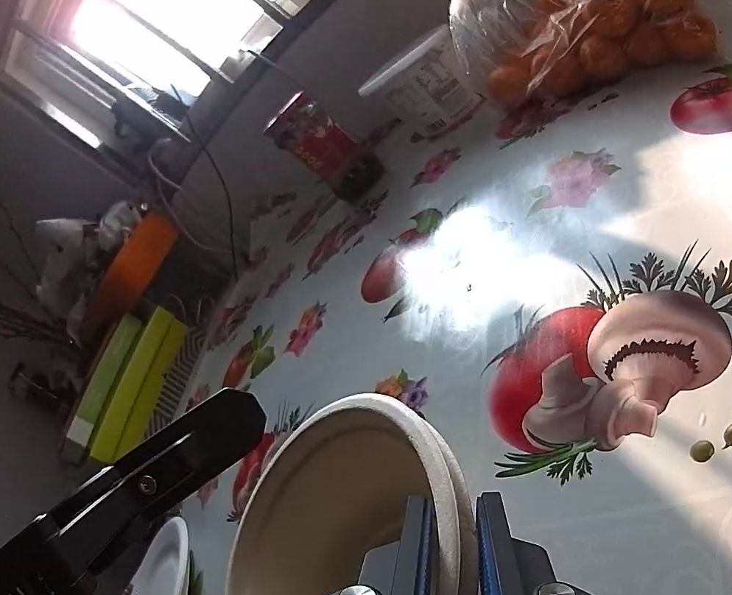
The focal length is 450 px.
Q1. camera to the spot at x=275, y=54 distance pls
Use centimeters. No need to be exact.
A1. Roughly 58 cm from the viewpoint.

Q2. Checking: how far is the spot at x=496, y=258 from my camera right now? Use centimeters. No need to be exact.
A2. About 24 cm from the camera.

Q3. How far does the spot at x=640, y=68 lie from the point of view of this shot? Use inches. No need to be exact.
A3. Around 10 in.

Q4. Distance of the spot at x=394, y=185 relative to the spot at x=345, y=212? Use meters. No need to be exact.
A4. roughly 0.09 m

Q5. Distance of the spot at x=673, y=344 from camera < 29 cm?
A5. Yes.

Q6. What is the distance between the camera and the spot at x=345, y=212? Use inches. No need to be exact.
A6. The spot at x=345, y=212 sits about 20 in away.

